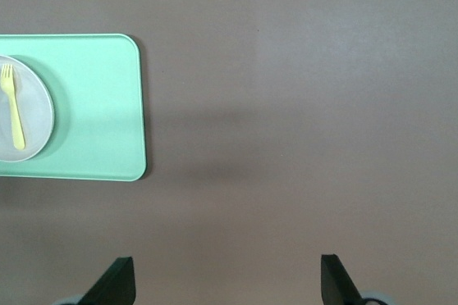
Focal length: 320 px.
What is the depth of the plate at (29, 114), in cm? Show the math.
Actual size ≈ 19.0 cm
Edges: (19, 61), (19, 161)
Apparent size = 161 − 61 = 100 px
Distance = focal length × actual size / apparent size = 320 × 19.0 / 100 = 60.8 cm
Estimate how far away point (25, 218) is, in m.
0.658
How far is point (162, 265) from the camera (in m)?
0.646
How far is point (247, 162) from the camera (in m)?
0.578
